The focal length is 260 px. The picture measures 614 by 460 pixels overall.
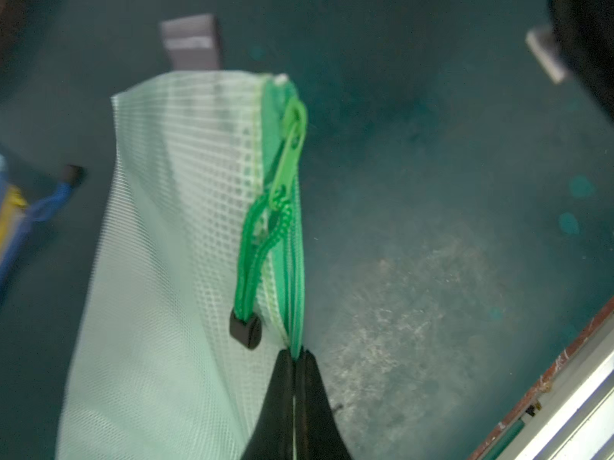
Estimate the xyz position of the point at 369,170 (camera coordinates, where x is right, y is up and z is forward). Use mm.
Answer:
(49, 44, 205)

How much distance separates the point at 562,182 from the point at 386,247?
13.8 cm

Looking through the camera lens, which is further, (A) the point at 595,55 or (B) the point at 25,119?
(B) the point at 25,119

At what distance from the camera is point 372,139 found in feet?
0.670

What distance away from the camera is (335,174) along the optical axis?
207mm

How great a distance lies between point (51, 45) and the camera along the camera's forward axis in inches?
8.50

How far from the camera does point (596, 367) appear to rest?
0.661 ft

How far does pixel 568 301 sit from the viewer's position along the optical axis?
20.1 cm

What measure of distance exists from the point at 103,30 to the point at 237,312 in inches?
10.40

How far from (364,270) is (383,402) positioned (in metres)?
0.100

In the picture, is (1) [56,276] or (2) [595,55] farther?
(1) [56,276]

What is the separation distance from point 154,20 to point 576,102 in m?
0.341

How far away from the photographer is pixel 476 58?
0.199 meters

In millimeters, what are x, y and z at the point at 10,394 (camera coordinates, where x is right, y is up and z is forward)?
(-265, -137, 225)

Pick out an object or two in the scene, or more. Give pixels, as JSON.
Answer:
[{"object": "document bag", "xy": [174, 239]}]

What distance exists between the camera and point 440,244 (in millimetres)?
204

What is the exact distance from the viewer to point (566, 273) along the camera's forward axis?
20.1cm

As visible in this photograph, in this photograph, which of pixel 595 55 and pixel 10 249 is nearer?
pixel 595 55
